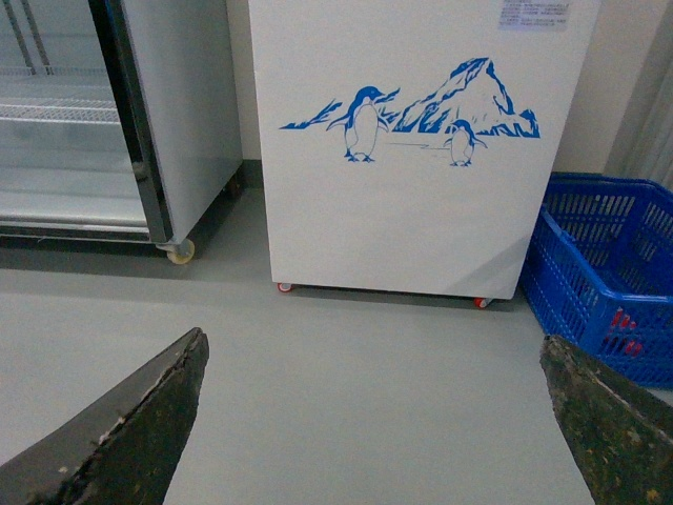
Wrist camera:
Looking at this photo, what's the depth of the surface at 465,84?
63.3 cm

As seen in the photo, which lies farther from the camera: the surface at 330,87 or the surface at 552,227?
The surface at 552,227

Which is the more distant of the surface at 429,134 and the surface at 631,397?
The surface at 429,134

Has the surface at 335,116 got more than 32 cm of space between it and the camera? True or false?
True

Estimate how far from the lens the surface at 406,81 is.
64.0 cm

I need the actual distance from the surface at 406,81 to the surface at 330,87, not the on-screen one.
11.7 cm

